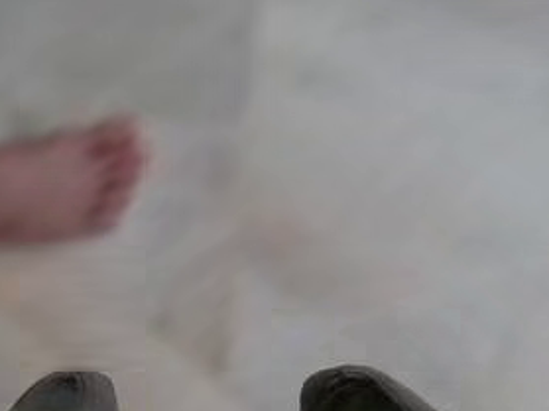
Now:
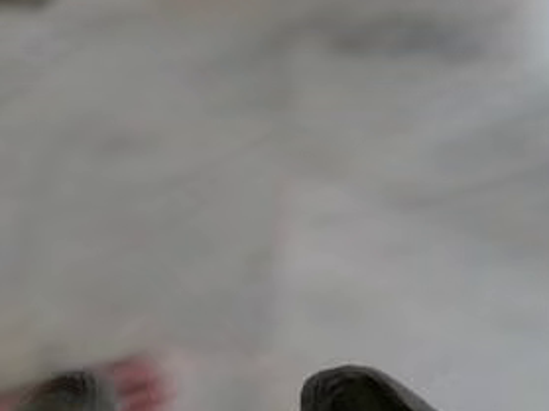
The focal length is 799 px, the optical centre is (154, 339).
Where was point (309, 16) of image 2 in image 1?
out of view
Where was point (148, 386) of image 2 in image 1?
[120, 151]
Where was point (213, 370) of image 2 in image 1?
[184, 137]
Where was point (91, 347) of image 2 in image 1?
[65, 122]
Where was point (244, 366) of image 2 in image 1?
[215, 132]
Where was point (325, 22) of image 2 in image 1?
out of view
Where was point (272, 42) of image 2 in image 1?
out of view
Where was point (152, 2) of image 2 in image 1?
out of view
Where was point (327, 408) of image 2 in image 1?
on the gripper
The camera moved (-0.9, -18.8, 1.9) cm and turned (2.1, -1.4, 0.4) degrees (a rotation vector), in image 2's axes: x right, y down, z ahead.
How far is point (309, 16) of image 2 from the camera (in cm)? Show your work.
In image 1: out of view, so can't triangulate
Depth ~ 79.5 cm
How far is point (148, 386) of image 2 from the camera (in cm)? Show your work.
In image 1: (120, 151)
Lens distortion: small
Without the rotation = (120, 151) rotated by (-2.1, 1.4, -0.4) degrees = (139, 182)
Shift in y = 182 - 386 = -204 px
Pixels from centre = 182 - 339 = -157 px
Depth = (focal length * move down - pixels from centre * move ahead) / shift = (799 * (-18.8) - (-157) * 1.9) / (-204) = (-15021.2 - (-298.3)) / (-204) = -14722.9 / (-204) = 72.2 cm
